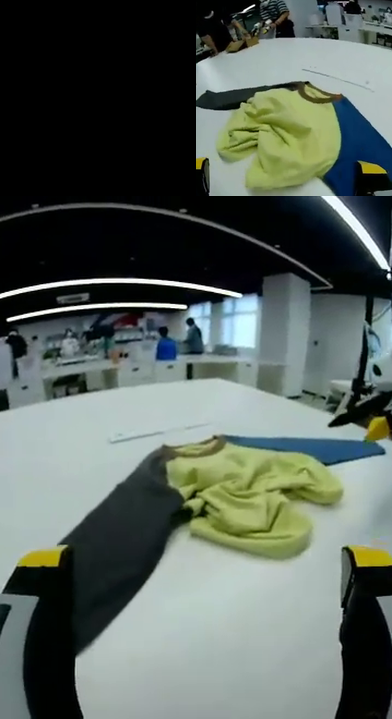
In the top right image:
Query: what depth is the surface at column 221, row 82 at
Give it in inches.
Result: About 22 in.
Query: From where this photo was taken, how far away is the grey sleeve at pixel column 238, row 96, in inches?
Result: About 16 in.
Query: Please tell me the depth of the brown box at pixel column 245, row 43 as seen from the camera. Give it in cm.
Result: About 121 cm.
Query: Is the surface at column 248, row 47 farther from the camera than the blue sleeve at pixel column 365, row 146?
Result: Yep.
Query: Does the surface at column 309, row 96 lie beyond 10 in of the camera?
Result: Yep.
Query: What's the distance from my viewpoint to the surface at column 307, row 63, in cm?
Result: About 58 cm.
